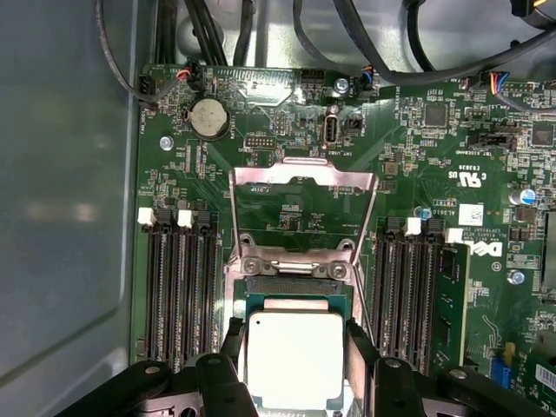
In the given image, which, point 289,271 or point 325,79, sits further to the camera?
point 325,79

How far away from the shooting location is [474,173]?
0.187 m

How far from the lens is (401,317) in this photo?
0.188 metres

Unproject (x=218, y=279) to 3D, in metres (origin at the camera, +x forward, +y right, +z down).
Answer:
(0.192, -0.032, 0.036)

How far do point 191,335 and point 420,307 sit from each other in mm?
127

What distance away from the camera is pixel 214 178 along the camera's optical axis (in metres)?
0.192

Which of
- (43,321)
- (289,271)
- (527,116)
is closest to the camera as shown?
(43,321)

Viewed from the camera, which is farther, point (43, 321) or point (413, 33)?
point (413, 33)

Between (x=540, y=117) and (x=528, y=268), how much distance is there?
0.271ft

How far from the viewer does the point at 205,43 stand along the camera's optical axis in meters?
0.200

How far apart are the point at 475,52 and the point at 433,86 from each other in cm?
4.2

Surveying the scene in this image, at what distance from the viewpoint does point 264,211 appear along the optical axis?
0.191 metres

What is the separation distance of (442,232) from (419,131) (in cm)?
5.6

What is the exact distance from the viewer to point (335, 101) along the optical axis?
189 mm

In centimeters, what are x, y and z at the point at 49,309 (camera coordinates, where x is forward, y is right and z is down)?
(13.0, -8.7, 3.6)

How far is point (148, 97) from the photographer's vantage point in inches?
6.94

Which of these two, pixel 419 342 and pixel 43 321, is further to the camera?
pixel 419 342

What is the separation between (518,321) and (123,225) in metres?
0.224

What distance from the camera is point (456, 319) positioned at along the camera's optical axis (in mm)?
162

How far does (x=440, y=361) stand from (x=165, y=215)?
161mm

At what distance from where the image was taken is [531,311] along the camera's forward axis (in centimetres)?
18.8

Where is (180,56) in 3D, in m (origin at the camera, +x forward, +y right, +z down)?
(0.207, -0.058, -0.096)

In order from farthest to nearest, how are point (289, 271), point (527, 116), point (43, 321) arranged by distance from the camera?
point (527, 116)
point (289, 271)
point (43, 321)
